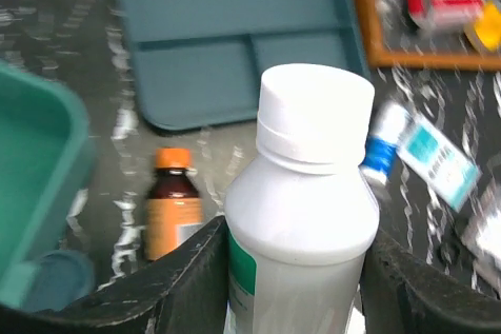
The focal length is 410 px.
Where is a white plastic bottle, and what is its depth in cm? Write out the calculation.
Position in the image: (302, 237)
Opposite edges: (228, 226), (377, 226)
Size in pixels = 377 − 228 = 149 px
Real size ≈ 4.1 cm
Distance from the camera = focal length × real size / size in pixels = 410 × 4.1 / 149 = 11.3 cm
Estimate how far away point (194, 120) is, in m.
0.348
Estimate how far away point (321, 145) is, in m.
0.100
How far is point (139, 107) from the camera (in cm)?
35.8
